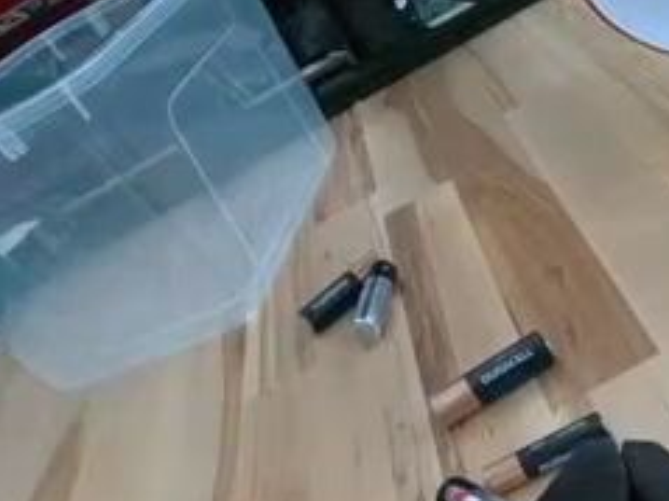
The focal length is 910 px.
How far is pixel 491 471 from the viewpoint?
11.81 inches

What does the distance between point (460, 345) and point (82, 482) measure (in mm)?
204

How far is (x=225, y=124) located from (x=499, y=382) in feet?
0.847

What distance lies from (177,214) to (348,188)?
129 millimetres

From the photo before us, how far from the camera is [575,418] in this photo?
0.978ft

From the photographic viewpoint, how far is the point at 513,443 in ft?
1.005

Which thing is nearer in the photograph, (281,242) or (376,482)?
(376,482)

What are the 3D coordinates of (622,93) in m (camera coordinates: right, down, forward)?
(0.156, -0.086, 0.479)

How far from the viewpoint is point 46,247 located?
0.506 m

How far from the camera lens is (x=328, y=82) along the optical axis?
73.2cm

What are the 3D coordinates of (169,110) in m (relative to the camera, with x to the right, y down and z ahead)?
(-0.077, -0.068, 0.484)

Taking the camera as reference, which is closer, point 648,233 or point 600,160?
point 648,233

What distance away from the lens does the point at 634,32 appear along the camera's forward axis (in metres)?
0.284

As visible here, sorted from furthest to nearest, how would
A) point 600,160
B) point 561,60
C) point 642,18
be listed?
point 561,60 → point 600,160 → point 642,18

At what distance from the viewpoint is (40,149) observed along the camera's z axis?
47.2 cm

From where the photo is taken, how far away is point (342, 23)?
714mm

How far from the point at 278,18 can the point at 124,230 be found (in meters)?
0.306

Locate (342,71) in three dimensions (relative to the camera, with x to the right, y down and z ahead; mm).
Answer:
(11, -140, 744)

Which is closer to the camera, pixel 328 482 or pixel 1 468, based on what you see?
pixel 328 482

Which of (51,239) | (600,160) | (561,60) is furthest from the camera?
(561,60)

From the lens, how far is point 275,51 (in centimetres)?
61.8

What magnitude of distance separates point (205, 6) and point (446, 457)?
0.314 meters

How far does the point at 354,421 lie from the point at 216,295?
0.168 m
